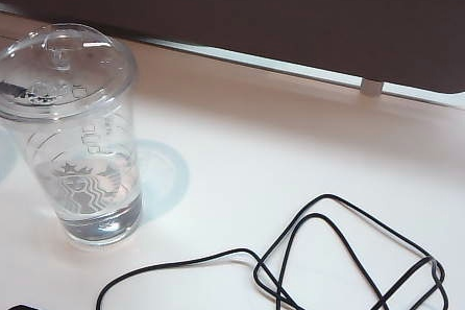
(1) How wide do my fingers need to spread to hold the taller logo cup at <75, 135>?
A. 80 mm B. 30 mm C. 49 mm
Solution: A.
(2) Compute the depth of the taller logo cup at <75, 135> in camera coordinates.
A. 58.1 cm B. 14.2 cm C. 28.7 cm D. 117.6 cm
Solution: C.
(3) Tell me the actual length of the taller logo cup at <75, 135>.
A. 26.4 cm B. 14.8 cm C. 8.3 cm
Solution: B.
